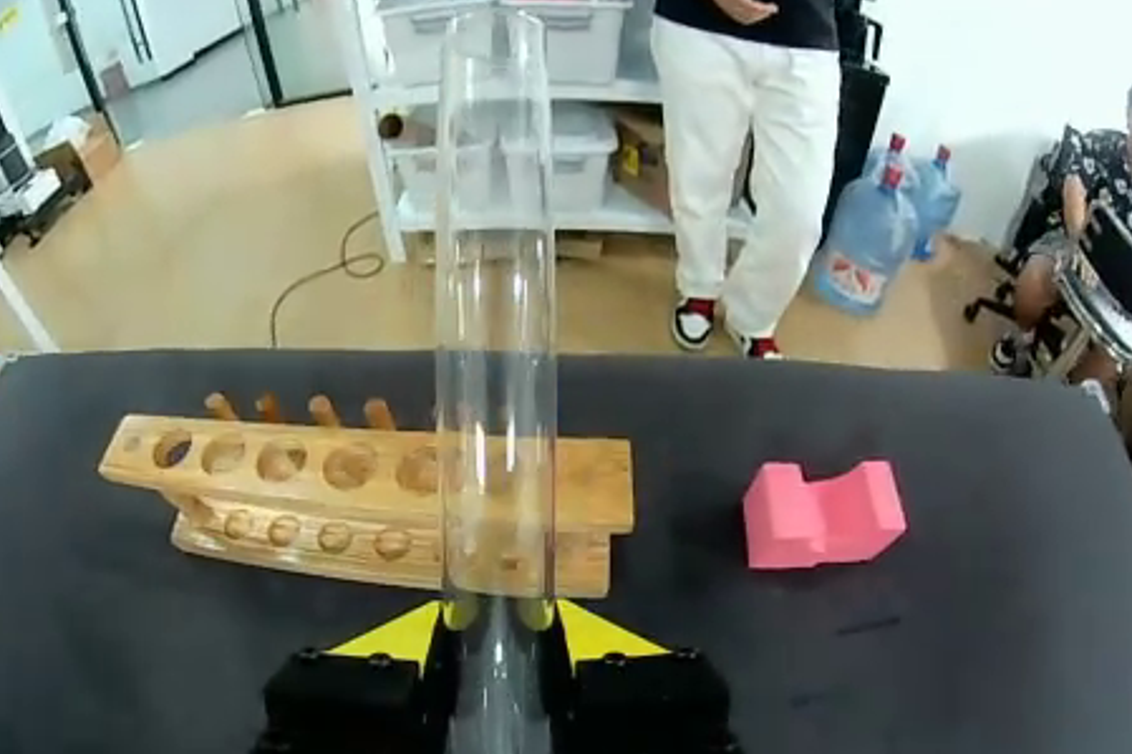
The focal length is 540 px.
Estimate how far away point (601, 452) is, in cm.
19.3
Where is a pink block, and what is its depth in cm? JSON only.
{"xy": [845, 518], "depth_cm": 23.4}
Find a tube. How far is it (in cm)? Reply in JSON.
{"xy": [492, 218], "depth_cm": 9.1}
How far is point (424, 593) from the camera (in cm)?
24.8
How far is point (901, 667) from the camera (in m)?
0.20
